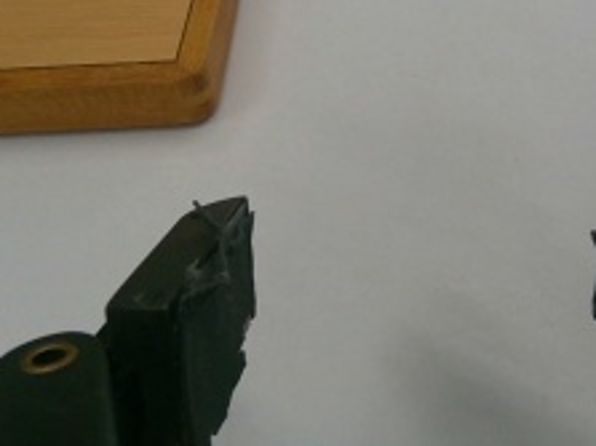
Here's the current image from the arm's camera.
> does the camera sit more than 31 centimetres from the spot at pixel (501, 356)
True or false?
False
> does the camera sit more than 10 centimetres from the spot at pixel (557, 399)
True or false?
True
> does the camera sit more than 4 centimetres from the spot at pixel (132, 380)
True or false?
True
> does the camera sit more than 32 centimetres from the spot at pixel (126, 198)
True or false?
False
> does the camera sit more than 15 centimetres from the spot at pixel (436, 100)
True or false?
True
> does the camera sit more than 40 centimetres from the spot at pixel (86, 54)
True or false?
False
